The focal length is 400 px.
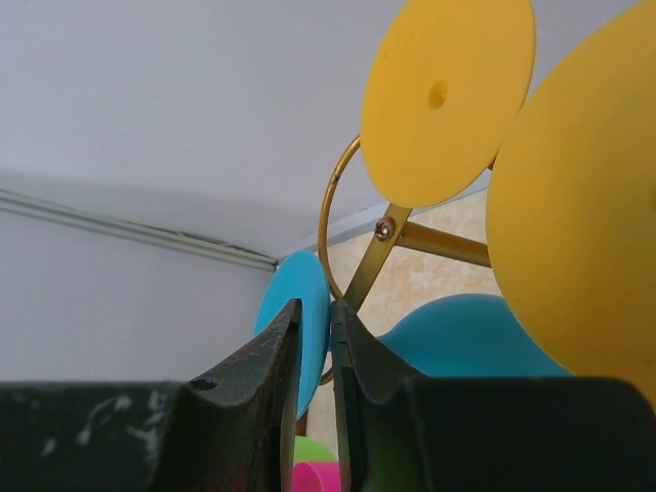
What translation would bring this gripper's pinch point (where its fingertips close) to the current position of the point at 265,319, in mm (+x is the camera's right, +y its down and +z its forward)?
(-25, 12, 35)

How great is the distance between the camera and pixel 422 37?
12.9 cm

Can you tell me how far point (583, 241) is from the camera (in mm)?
81

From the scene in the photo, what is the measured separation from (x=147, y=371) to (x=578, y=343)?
2.955 ft

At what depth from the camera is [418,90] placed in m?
0.132

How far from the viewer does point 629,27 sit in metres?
0.076

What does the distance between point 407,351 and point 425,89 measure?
0.118 metres

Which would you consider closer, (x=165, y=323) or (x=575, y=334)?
(x=575, y=334)

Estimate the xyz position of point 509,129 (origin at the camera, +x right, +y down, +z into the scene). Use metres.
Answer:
(0.043, -0.028, 0.094)

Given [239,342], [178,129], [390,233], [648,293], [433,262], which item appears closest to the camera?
[648,293]

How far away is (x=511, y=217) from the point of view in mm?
92

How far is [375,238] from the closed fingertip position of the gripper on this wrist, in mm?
33

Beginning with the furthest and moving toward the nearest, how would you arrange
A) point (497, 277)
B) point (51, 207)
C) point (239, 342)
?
point (239, 342) → point (51, 207) → point (497, 277)

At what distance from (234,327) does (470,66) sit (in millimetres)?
918

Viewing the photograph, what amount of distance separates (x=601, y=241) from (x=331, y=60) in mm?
367

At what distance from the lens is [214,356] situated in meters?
0.920

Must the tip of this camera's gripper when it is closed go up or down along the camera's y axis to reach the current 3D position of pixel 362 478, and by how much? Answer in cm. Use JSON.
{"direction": "down", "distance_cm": 1.9}

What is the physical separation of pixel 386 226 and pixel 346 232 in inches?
24.46

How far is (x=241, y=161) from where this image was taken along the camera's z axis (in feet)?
1.952

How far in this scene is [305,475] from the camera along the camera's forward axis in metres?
0.456

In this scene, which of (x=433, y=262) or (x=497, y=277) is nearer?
(x=497, y=277)

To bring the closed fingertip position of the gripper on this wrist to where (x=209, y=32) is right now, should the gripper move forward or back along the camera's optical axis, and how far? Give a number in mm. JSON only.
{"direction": "forward", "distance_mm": 219}

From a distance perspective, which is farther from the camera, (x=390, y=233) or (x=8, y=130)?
(x=8, y=130)

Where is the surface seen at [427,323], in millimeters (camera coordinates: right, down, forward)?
(50, 37, 202)

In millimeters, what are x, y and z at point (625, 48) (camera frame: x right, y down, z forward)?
(57, -39, 76)

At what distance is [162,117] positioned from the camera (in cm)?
50.3

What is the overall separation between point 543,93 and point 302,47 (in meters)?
0.338
